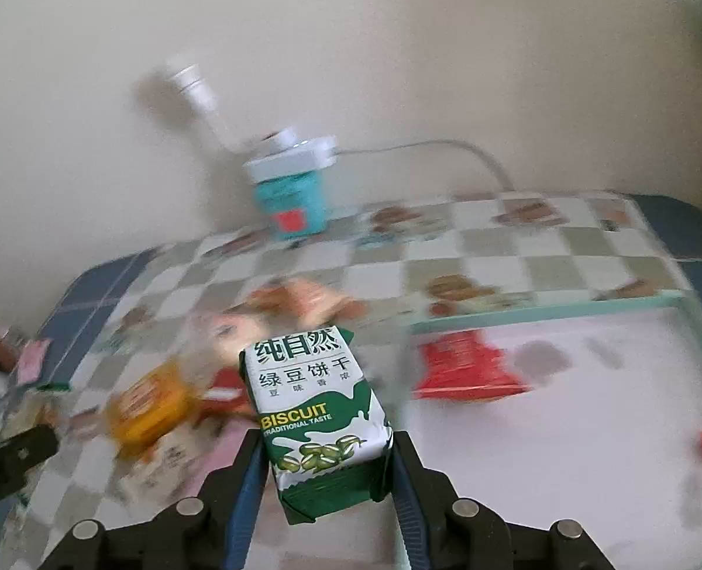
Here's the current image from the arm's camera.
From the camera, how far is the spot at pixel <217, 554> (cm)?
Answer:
Maybe 5.4 centimetres.
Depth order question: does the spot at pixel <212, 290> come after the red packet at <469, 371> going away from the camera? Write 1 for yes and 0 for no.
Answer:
1
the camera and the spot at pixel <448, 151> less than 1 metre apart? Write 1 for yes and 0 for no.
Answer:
1
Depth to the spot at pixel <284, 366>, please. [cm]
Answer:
Close to 12.0 centimetres.
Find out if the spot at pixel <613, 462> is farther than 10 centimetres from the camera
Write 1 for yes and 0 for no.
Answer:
1
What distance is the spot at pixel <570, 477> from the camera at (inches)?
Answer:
Roughly 7.3 inches from the viewpoint.
